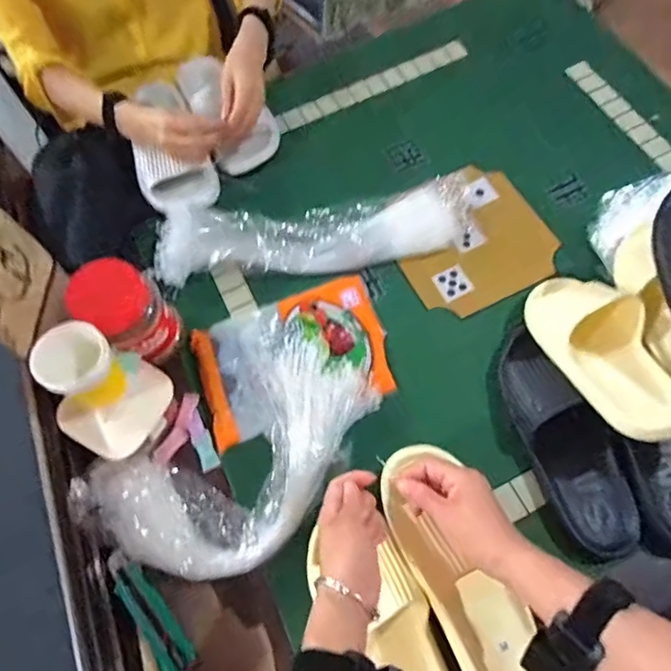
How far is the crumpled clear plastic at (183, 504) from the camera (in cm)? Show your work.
Edges: (132, 559), (343, 360)
Real size ≈ 33.8 cm
Size in the image = √((343 − 132)² + (559 − 360)²) = 290 px
Focal length ≈ 500 px
Depth = focal length × real size / size in the image = 500 × 33.8 / 290 = 58.3 cm
